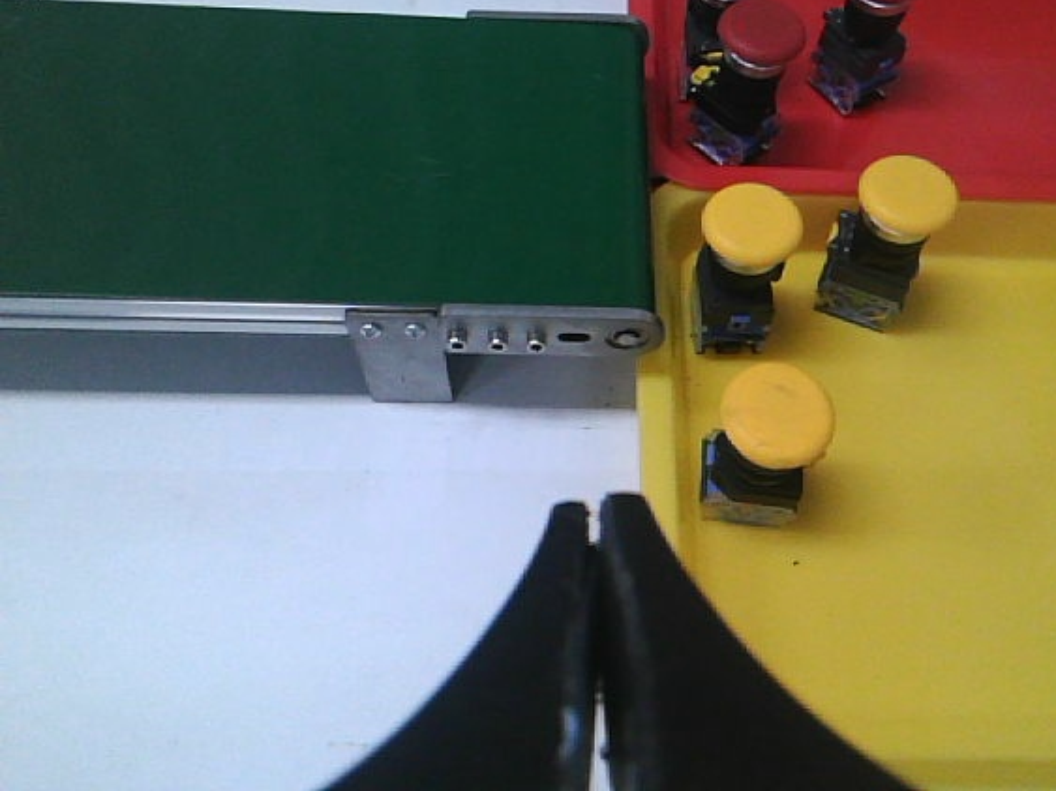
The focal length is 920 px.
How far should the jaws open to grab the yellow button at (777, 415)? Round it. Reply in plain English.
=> The width across the yellow button at (777, 415) works out to 4 cm.
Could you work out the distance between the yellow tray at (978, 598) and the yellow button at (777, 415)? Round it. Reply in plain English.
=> The distance separating the yellow tray at (978, 598) and the yellow button at (777, 415) is roughly 12 cm.
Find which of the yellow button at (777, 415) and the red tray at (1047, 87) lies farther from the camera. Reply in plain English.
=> For the yellow button at (777, 415) versus the red tray at (1047, 87), the deeper object is the red tray.
